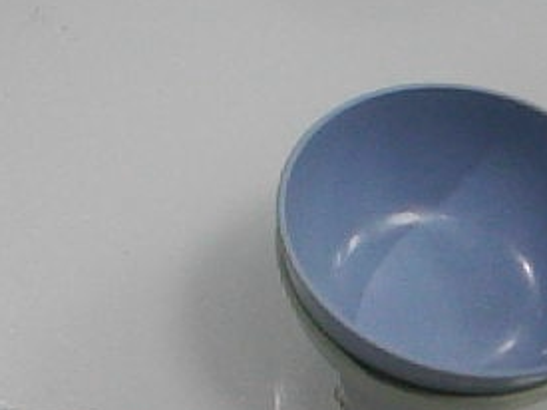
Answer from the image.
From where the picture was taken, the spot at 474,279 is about 39.7 centimetres away.
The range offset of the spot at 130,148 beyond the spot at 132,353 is 6.6 centimetres.
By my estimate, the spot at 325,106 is 47.8 centimetres from the camera.
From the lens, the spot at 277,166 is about 45.6 centimetres away.
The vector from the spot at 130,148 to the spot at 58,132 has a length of 3.7 centimetres.
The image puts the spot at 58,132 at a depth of 46.9 centimetres.
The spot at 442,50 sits 50.0 centimetres from the camera.
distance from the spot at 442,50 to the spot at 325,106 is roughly 7.1 centimetres
